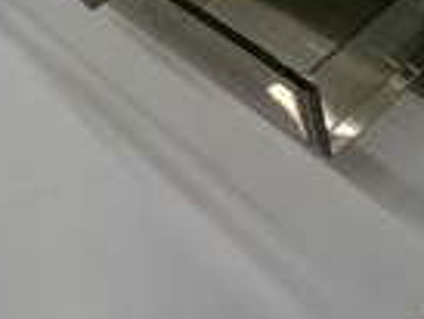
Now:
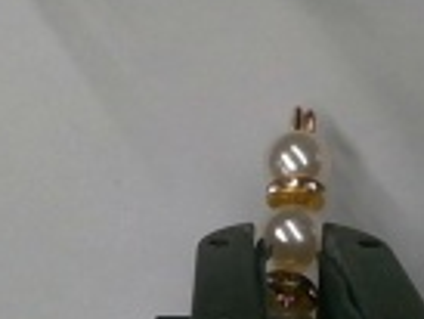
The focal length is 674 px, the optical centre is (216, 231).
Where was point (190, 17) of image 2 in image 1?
[371, 259]
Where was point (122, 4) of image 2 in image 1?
[320, 255]
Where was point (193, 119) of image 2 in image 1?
out of view
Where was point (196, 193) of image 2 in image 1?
out of view
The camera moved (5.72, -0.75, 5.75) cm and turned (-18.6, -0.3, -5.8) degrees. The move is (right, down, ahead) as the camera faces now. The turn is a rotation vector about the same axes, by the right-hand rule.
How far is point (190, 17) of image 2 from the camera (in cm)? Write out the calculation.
Match in image 1: (371, 259)
Lens distortion: small
Corrected for the turn = (371, 259) rotated by (18.6, 0.3, 5.8) degrees = (388, 52)
Shift in x = 388 - 190 = 198 px
Pixels from centre = 388 - 216 = 172 px
Depth = (focal length · move right - pixels from centre · move ahead) / shift = (674 · 5.72 - 172 · 5.75) / 198 = (3855.28 - 989) / 198 = 2866.28 / 198 = 14.5 cm
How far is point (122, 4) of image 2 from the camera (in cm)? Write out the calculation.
Match in image 1: (320, 255)
Lens distortion: small
Corrected for the turn = (320, 255) rotated by (18.6, 0.3, 5.8) degrees = (336, 42)
Shift in x = 336 - 122 = 214 px
Pixels from centre = 336 - 216 = 120 px
Depth = (focal length · move right - pixels from centre · move ahead) / shift = (674 · 5.72 - 120 · 5.75) / 214 = (3855.28 - 690) / 214 = 3165.28 / 214 = 14.8 cm
